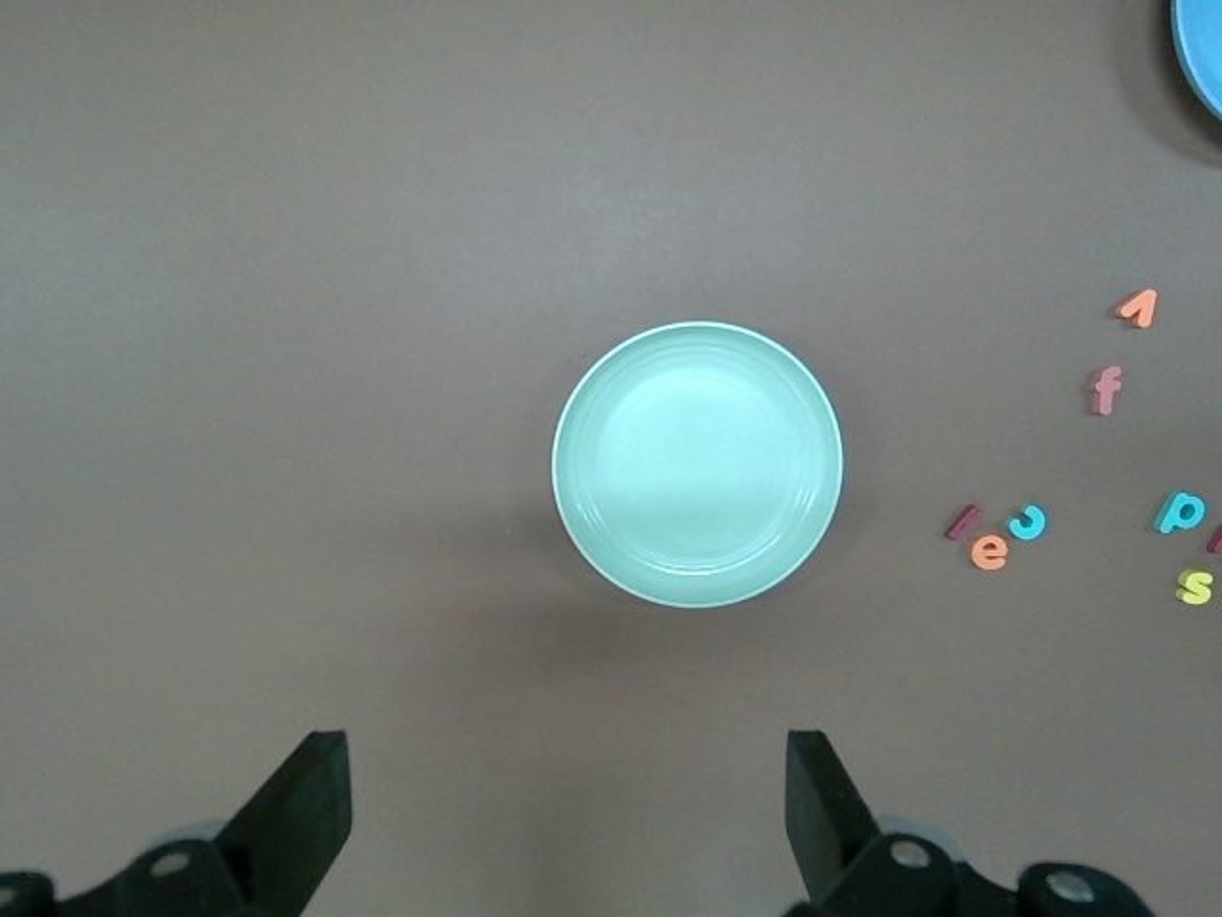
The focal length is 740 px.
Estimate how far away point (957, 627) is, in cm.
54.2
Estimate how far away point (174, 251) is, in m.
0.510
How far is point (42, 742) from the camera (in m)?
0.572
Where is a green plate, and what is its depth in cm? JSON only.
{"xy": [697, 459], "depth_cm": 52.0}
